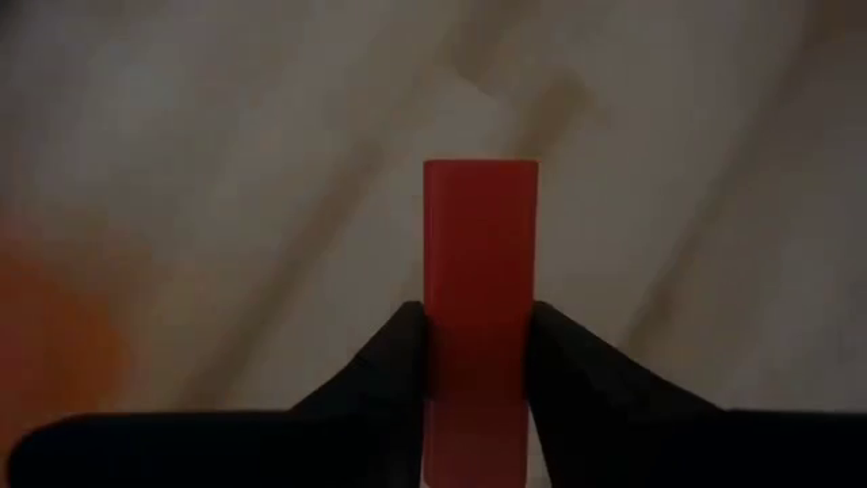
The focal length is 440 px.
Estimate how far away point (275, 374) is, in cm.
20.7
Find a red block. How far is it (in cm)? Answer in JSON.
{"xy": [480, 191], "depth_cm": 9.1}
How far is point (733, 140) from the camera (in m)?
0.20
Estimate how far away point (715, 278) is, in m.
0.19
